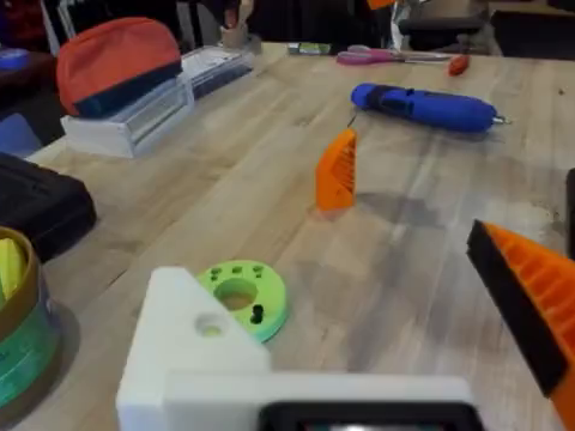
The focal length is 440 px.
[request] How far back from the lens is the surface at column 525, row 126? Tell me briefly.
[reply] Close to 61.5 centimeters.
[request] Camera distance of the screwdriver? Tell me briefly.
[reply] Estimated at 61.2 centimeters.
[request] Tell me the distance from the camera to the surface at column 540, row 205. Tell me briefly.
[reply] 47.6 centimeters.
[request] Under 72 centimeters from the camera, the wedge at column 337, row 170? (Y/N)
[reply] Y
